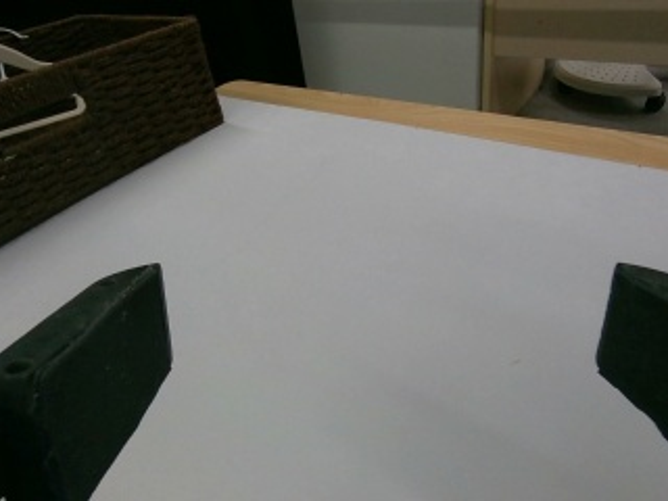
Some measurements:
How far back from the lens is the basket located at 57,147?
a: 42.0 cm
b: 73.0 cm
a
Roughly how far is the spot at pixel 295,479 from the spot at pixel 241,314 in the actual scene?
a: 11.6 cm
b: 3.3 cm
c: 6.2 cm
a
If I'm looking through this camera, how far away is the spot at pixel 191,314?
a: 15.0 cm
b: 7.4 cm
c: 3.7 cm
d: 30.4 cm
d
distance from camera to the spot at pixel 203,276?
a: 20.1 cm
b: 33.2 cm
b
